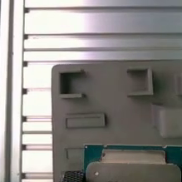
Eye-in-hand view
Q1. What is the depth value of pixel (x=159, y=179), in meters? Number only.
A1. 0.152

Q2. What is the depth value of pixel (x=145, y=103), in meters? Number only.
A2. 0.470

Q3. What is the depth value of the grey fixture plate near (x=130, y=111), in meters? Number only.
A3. 0.471

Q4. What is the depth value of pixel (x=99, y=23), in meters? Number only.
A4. 0.481

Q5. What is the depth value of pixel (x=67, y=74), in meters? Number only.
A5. 0.476

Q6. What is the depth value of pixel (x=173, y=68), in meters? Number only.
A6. 0.468

